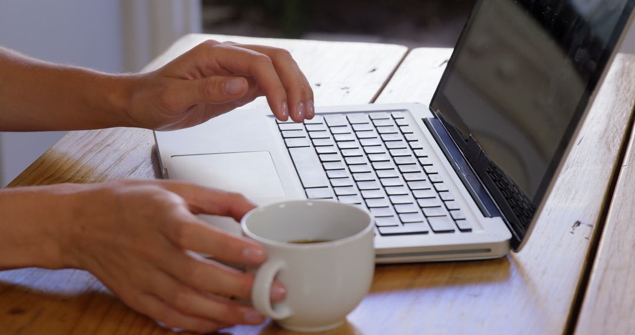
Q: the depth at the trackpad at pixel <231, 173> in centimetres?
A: 87.8 centimeters
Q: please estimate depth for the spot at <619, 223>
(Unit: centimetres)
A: 84.1 centimeters
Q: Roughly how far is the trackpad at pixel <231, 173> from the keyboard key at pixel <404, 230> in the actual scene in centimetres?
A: 16.2 centimeters
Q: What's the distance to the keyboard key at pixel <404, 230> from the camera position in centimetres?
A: 78.2 centimeters
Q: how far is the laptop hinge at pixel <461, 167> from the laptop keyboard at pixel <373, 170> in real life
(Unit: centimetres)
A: 6.9 centimeters
